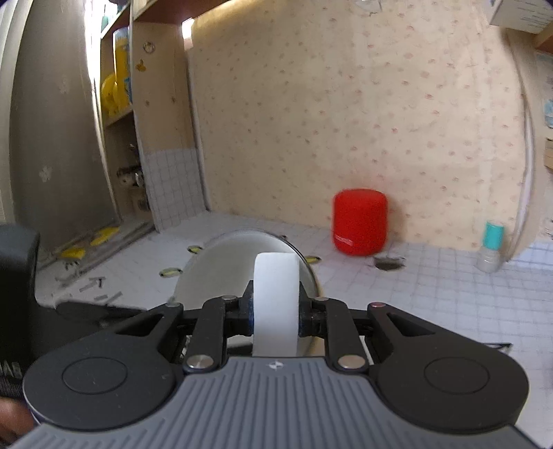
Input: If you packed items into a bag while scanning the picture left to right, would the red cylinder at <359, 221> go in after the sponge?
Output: yes
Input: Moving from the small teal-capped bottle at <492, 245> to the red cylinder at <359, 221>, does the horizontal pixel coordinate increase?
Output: no
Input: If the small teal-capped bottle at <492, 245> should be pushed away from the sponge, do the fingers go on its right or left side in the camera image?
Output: left
